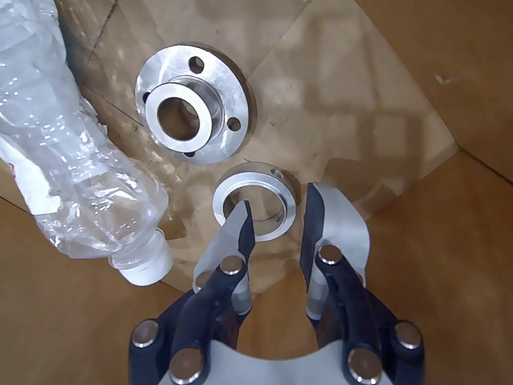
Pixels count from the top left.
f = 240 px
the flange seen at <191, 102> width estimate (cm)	5.7
